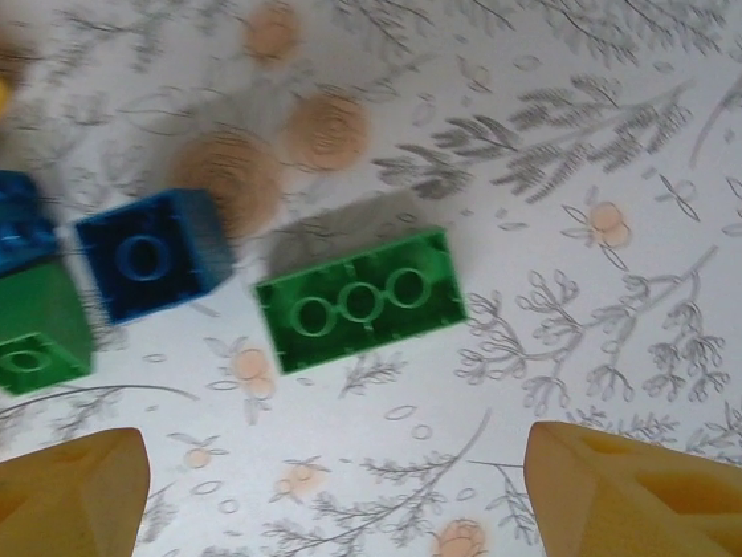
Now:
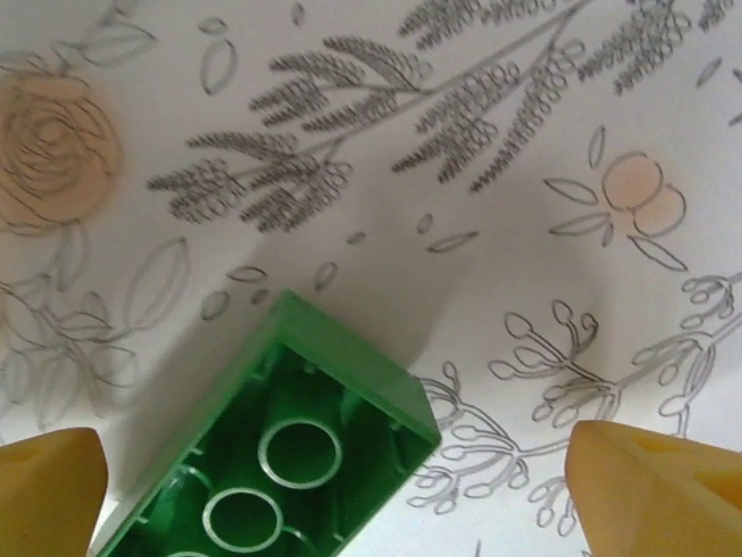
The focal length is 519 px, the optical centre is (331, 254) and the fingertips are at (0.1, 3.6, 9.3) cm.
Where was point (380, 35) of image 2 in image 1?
[501, 119]
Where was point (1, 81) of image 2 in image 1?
[320, 96]
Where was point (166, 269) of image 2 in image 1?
[366, 205]
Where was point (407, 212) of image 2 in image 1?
[493, 205]
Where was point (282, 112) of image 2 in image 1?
[446, 142]
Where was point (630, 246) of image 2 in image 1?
[599, 249]
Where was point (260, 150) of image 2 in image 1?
[431, 158]
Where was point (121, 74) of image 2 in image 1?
[377, 107]
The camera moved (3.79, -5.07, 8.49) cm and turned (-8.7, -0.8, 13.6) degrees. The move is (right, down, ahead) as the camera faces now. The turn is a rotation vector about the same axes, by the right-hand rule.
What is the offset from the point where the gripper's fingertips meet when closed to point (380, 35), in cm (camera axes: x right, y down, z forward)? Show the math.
Match in image 1: (501, 119)
Lens distortion: small
With the camera's turn undone = (501, 119) rotated by (8.7, 0.8, -13.6) degrees = (471, -10)
Disparity in x = 471 - 380 = 91 px
Pixels from centre = 471 - 331 = 140 px
Depth = (focal length * move right - pixels from centre * move ahead) / disparity = (519 * 3.79 - 140 * 8.49) / 91 = (1967.01 - 1188.6) / 91 = 778.41 / 91 = 8.6 cm
Right of the camera = (x - centre x) * depth / focal length = (380 - 331) * 8.6 / 519 = 0.8 cm
Down from the camera = (y - centre y) * depth / focal length = (35 - 254) * 8.6 / 519 = -3.6 cm
From the fingertips = (right, down, depth) - fingertips = (0.8, -3.6, 8.6) - (0.1, 3.6, 9.3) = (0.7, -7.2, -0.7) cm
If I closed now, would that point be between the fingertips? no
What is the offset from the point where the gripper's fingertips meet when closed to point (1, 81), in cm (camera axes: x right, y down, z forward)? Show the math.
Match in image 1: (320, 96)
Lens distortion: small
With the camera's turn undone = (320, 96) rotated by (8.7, 0.8, -13.6) degrees = (278, 13)
Disparity in x = 278 - 1 = 277 px
Pixels from centre = 278 - 331 = -53 px
Depth = (focal length * move right - pixels from centre * move ahead) / disparity = (519 * 3.79 - (-53) * 8.49) / 277 = (1967.01 - (-449.97)) / 277 = 2416.98 / 277 = 8.7 cm
Right of the camera = (x - centre x) * depth / focal length = (1 - 331) * 8.7 / 519 = -5.5 cm
Down from the camera = (y - centre y) * depth / focal length = (81 - 254) * 8.7 / 519 = -2.9 cm
From the fingertips = (right, down, depth) - fingertips = (-5.5, -2.9, 8.7) - (0.1, 3.6, 9.3) = (-5.6, -6.5, -0.6) cm
If I closed now, would that point be between the fingertips? no
